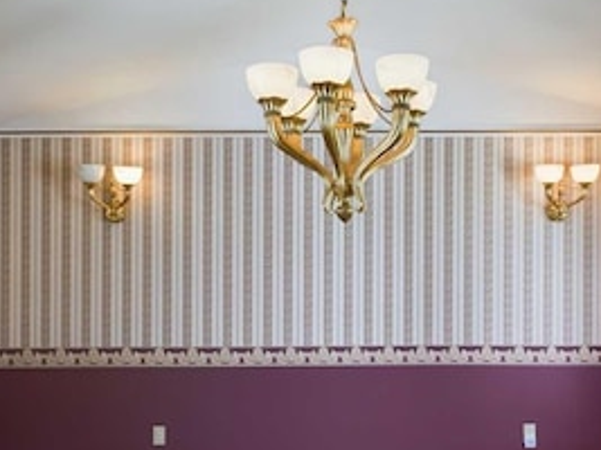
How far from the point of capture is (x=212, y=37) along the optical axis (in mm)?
3860

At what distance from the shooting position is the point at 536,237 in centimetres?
459

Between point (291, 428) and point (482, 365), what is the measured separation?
134cm

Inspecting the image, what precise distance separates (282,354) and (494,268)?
1.52 metres

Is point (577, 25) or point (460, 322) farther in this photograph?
point (460, 322)

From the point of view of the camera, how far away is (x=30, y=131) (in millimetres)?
4845

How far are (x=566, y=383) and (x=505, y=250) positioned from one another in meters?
0.97

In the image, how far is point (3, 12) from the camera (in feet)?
11.1

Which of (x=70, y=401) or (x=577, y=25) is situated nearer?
(x=577, y=25)

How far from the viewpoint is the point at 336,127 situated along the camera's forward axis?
2460mm

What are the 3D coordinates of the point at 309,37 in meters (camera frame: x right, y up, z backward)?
(0.06, 0.96, -3.86)

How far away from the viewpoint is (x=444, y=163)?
15.4 ft

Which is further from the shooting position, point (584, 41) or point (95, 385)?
point (95, 385)

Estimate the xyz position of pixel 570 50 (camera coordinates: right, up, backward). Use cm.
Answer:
(143, 90, -376)

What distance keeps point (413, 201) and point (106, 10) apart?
2.19m

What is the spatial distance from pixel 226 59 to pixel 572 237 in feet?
8.11

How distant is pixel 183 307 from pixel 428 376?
1.69 metres

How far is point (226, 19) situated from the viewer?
12.1 ft

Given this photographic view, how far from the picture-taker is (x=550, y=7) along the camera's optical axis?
3404 millimetres

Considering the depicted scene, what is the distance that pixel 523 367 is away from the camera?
4474mm

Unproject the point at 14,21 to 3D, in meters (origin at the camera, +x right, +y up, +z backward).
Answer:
(-1.31, 0.91, -3.49)
